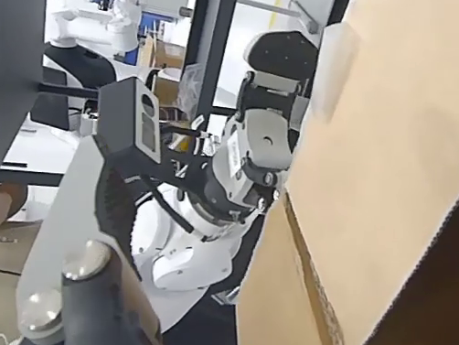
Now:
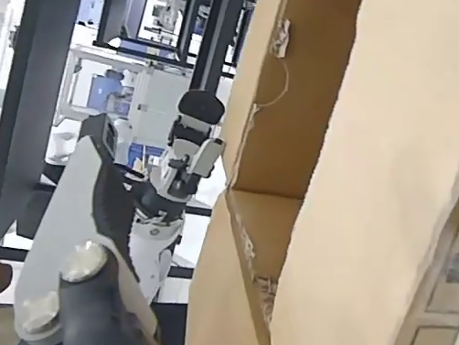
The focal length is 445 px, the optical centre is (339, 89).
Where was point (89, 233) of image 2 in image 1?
on the gripper
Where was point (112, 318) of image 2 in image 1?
on the gripper
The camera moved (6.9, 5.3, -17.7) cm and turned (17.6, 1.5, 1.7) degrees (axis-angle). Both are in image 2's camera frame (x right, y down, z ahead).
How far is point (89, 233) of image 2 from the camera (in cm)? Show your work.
Same point in image 1: it moves with the camera, so can't triangulate
Depth ≈ 8.6 cm
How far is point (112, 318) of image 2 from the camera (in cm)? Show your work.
Same point in image 1: it moves with the camera, so can't triangulate
Depth ≈ 7.0 cm
